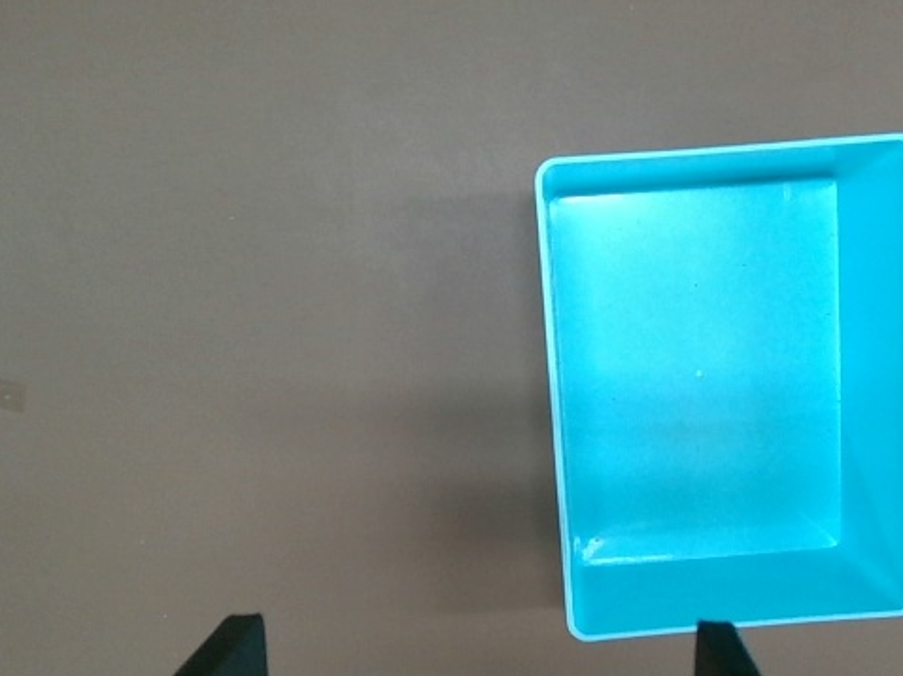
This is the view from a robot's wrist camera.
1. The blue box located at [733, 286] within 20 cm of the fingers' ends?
no
